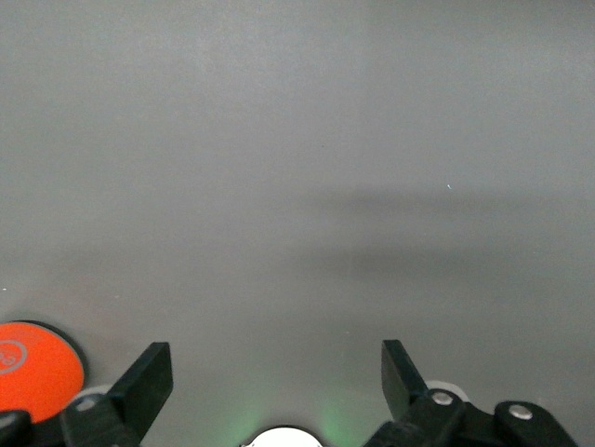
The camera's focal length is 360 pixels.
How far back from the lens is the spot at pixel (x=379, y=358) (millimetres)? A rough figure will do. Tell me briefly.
Close to 620 millimetres.
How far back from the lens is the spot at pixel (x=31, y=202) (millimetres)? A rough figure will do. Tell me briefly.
Close to 536 millimetres.
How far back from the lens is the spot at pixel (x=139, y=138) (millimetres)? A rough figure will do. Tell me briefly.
Close to 501 millimetres.
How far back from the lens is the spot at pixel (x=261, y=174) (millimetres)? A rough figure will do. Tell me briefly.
Close to 515 millimetres.
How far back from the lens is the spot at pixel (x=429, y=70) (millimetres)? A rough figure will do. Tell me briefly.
Close to 464 millimetres.
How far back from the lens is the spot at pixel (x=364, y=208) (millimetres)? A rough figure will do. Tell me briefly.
Close to 529 millimetres.
